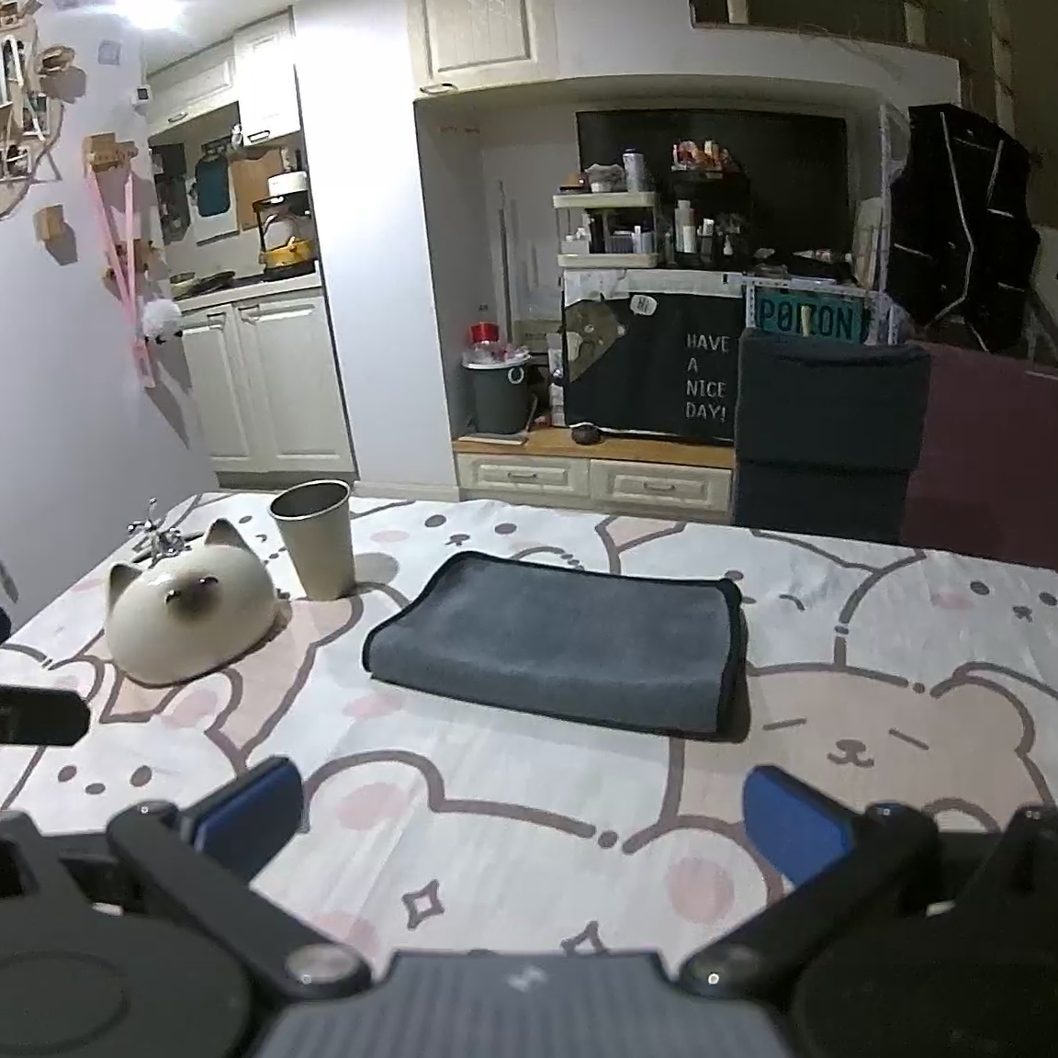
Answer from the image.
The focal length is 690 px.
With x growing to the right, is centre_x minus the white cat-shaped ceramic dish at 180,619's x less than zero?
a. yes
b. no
b
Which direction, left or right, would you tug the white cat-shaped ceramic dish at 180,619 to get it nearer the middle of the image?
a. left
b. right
b
